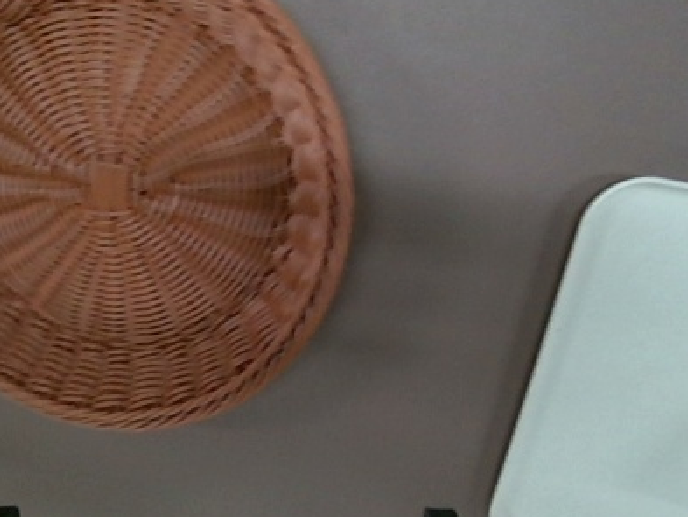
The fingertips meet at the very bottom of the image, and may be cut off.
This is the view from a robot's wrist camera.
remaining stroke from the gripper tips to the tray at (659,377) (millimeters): 257
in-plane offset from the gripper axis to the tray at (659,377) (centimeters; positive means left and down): -25.4, 4.1
